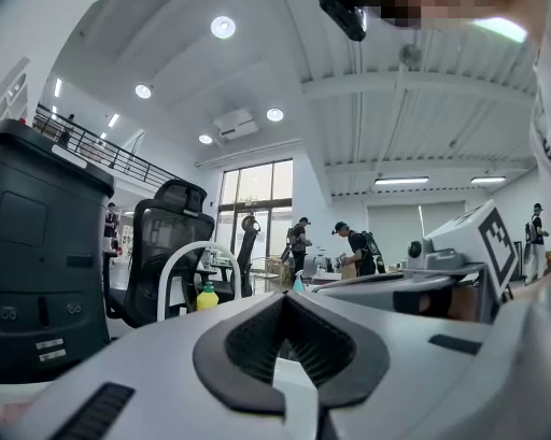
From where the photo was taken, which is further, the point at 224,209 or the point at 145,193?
the point at 224,209

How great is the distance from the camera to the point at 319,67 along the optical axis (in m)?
1.226

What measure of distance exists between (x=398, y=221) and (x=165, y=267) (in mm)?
5079

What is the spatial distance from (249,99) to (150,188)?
394.6 centimetres

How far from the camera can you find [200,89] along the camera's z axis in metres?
3.353

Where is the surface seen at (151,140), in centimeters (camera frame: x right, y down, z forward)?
(-399.4, -250.7, 418.3)

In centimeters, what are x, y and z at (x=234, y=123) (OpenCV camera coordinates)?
(-129.7, -296.4, 447.7)

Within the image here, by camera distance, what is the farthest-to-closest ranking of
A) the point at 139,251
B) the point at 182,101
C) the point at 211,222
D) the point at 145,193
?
the point at 145,193 → the point at 182,101 → the point at 211,222 → the point at 139,251

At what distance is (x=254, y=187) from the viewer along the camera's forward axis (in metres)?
5.683

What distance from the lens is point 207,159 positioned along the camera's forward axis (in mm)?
5805

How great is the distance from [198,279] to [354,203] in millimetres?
4288

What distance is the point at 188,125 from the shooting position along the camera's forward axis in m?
4.566

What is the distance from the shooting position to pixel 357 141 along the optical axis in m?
2.258

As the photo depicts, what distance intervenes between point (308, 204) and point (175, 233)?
166.87 inches

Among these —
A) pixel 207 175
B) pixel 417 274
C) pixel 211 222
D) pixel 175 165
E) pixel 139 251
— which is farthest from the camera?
pixel 207 175

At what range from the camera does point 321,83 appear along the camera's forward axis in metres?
1.353

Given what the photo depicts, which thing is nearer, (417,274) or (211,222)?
(417,274)

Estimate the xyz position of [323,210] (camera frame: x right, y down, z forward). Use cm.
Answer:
(137.9, -28.0, 454.0)

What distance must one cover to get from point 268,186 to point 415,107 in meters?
4.590

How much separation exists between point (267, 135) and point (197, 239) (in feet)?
16.480

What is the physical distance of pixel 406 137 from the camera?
6.419ft

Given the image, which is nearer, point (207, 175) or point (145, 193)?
point (145, 193)

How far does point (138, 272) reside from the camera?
0.640 metres
